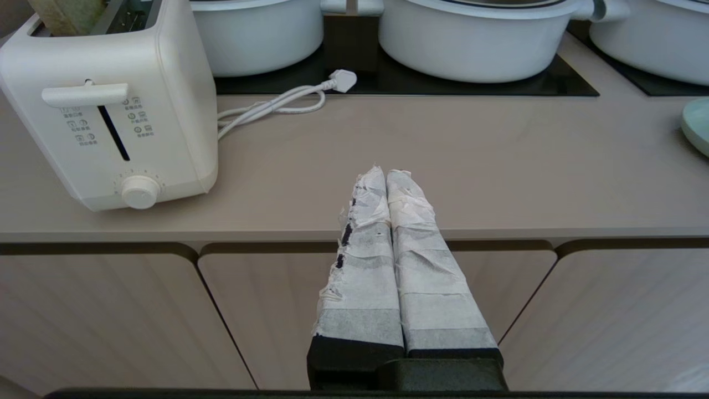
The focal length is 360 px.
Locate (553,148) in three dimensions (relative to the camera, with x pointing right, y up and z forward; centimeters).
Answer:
(26.1, 7.3, 47.5)

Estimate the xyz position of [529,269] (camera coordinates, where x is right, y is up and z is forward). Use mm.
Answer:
(204, -77, 424)

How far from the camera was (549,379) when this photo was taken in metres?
0.697

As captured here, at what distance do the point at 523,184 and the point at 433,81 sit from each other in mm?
252

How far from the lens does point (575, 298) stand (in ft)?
1.561

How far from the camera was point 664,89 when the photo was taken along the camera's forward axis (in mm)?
589

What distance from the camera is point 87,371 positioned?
608 mm

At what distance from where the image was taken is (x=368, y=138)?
48.0 cm

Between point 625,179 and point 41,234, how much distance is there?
2.160 ft

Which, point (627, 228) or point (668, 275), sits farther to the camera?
point (668, 275)

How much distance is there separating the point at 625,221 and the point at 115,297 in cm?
60.4

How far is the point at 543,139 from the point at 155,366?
69.9 centimetres

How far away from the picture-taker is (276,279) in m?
0.424

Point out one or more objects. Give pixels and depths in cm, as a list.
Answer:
- cabinet doors (110,315): 48.2 cm

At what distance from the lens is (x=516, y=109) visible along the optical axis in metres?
0.540

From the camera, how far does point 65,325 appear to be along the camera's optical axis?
0.495 meters

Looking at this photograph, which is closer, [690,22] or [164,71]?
[164,71]

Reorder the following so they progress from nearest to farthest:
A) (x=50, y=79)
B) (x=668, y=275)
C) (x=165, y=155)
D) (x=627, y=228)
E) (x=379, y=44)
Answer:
(x=50, y=79) → (x=165, y=155) → (x=627, y=228) → (x=668, y=275) → (x=379, y=44)
